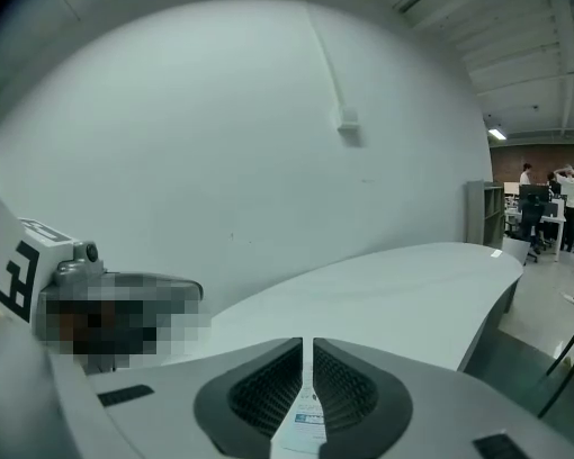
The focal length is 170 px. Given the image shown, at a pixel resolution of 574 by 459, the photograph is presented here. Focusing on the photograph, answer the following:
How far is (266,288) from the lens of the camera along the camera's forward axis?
62.3 cm

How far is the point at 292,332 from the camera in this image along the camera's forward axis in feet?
1.127

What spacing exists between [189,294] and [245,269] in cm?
47.2

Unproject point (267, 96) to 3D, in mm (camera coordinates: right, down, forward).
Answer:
(-82, -495, 567)

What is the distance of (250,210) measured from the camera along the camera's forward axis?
0.595 metres

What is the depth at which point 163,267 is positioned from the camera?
539 millimetres

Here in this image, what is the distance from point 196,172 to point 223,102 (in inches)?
10.51

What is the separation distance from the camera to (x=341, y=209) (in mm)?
669

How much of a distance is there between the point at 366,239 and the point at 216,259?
2.016ft

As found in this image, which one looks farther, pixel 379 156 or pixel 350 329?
pixel 379 156

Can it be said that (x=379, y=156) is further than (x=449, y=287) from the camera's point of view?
Yes

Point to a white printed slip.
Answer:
[302, 424]

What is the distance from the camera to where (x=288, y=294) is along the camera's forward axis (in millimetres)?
517

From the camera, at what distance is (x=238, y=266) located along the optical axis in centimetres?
59.8

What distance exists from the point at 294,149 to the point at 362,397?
0.670 meters

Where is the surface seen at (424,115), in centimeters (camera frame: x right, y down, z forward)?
(77.2, -70.5, 73.6)

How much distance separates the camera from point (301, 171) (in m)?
0.621
